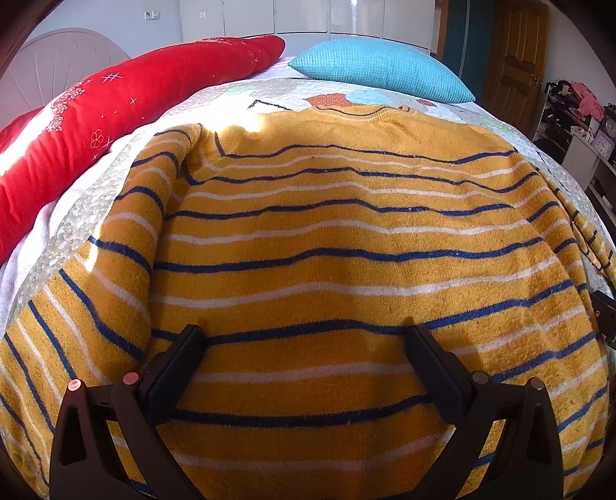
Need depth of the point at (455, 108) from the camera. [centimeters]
Approx. 37.6 cm.

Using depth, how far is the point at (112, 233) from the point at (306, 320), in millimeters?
Approx. 125 mm.

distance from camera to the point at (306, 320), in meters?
Approx. 0.099 m.

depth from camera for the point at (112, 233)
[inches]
Approx. 4.2 in.

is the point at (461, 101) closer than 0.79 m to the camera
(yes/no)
Yes.

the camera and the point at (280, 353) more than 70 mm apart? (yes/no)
Yes.

